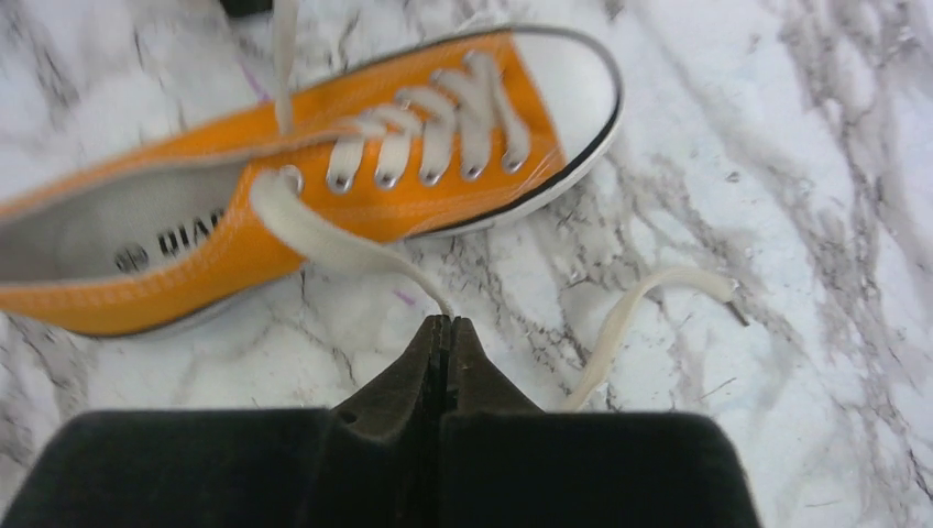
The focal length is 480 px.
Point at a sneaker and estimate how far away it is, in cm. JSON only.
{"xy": [432, 143], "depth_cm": 17.6}
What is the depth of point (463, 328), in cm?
13.0
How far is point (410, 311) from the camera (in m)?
0.22
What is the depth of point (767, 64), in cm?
26.4
